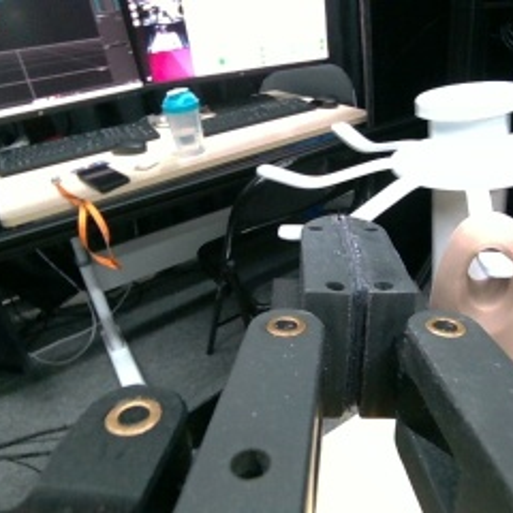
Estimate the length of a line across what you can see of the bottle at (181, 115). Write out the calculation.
True size ≈ 15.9 cm
Edge pixels: (179, 88), (185, 154)
Apparent size = sqrt((185 - 179)^2 + (154 - 88)^2) = 66 px
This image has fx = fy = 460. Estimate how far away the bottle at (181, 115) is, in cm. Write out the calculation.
Distance from the camera = focal length * true size / apparent size = 460 * 15.9 / 66 = 110.8 cm
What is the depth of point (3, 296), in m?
1.838
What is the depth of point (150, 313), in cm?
187.8
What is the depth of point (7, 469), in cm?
129.1
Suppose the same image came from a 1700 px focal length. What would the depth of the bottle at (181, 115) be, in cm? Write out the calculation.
Distance from the camera = focal length * true size / apparent size = 1700 * 15.9 / 66 = 409.5 cm
